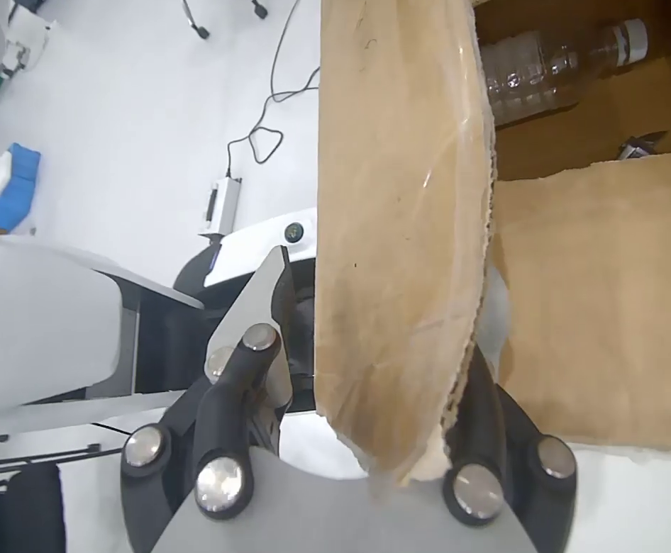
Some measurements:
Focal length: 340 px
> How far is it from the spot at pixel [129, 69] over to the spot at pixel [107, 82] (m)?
That's roughly 0.251 meters.
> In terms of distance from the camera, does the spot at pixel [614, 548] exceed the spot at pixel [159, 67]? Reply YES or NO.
NO
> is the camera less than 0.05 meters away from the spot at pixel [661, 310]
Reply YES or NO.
NO
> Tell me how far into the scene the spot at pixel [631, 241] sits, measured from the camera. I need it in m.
Maybe 0.112 meters.
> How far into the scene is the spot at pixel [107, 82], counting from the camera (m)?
2.253 meters from the camera.
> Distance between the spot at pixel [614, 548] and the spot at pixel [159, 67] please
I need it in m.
It comes to 2.587 meters.
